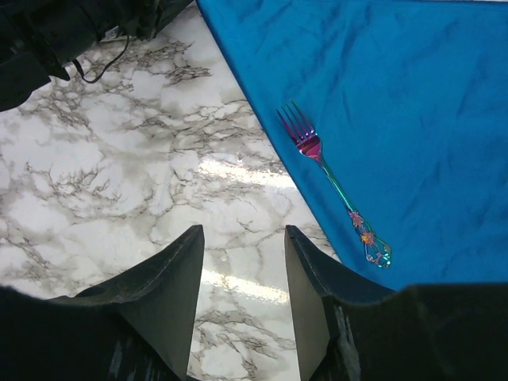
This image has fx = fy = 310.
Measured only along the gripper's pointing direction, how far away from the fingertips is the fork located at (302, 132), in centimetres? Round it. 20 centimetres
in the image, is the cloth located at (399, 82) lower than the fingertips no
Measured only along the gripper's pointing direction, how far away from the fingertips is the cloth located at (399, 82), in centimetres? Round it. 22 centimetres
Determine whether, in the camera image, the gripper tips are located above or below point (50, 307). above
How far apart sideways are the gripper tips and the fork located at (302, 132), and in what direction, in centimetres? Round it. 6 centimetres right
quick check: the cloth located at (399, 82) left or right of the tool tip right
